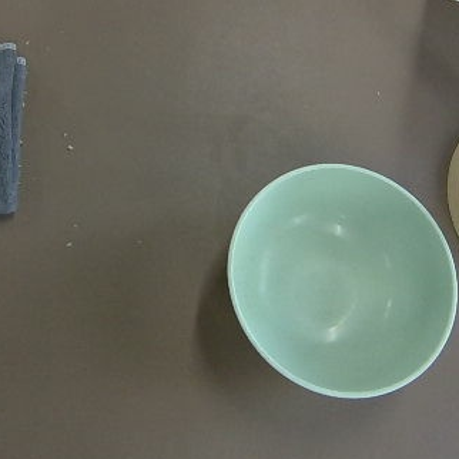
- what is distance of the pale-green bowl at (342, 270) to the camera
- Looks like 16.8 inches.
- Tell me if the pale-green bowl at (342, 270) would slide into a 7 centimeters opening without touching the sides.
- no
